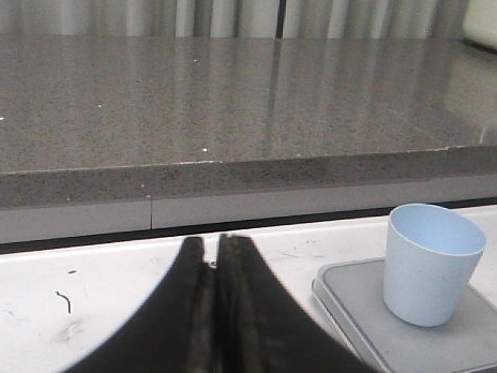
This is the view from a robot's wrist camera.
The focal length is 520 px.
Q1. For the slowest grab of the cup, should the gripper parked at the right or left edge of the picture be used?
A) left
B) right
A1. A

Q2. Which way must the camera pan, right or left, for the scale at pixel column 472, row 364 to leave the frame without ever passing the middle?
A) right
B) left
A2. B

